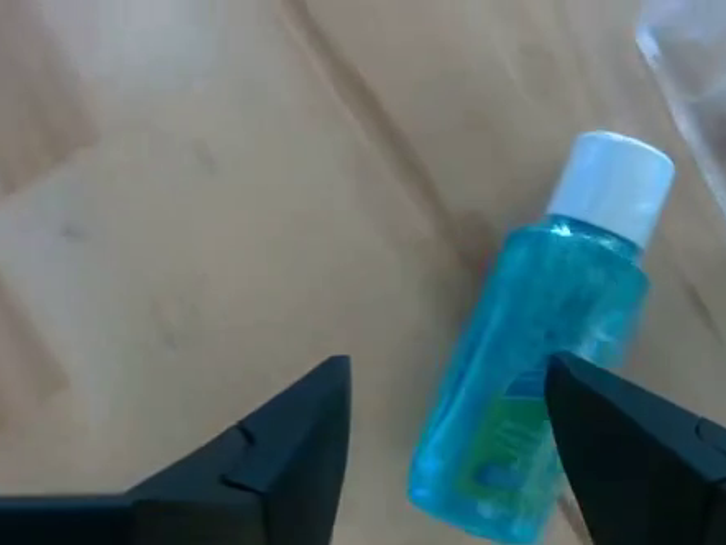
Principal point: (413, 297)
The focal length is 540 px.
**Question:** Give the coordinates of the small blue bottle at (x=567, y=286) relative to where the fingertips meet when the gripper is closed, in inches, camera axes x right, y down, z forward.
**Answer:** 0.9, -0.8, 0.1

